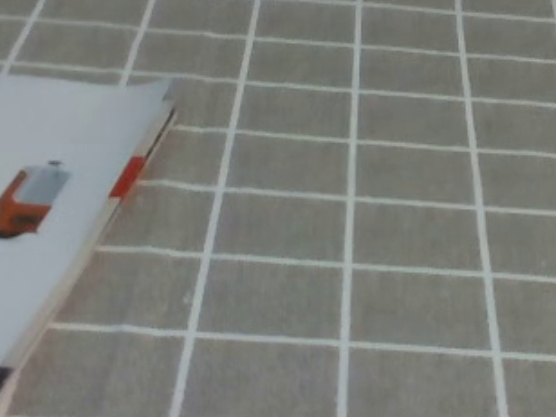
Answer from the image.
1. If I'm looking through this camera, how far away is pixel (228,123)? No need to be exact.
43 centimetres
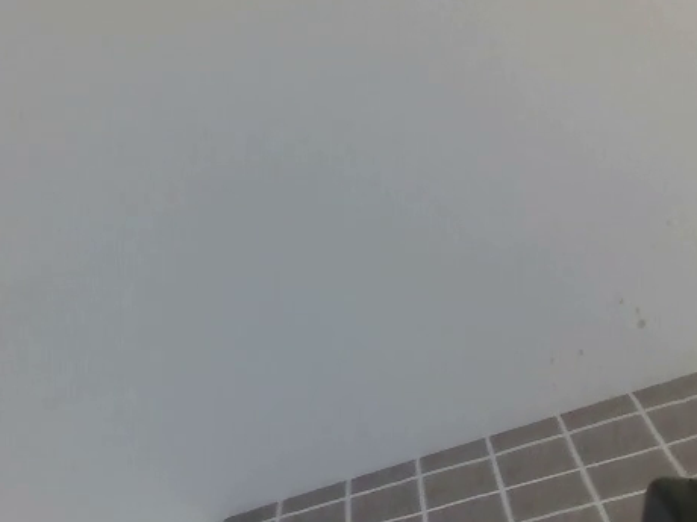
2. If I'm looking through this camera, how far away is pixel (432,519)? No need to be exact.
58 centimetres
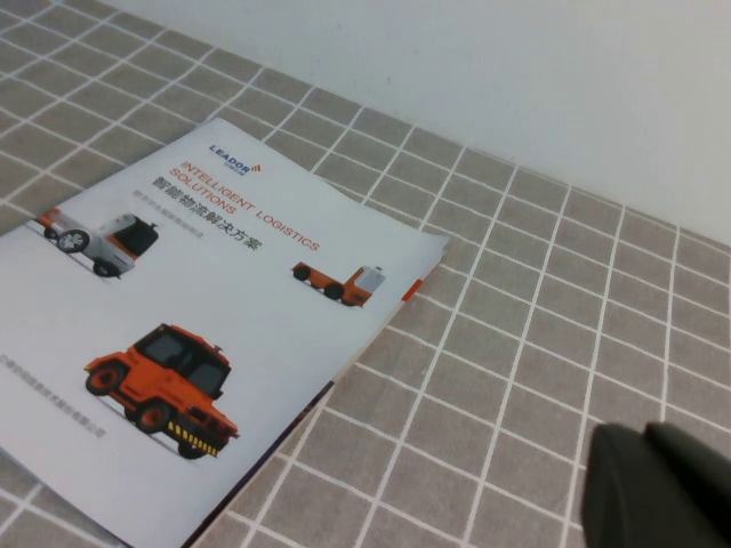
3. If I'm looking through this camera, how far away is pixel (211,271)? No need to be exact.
43 centimetres
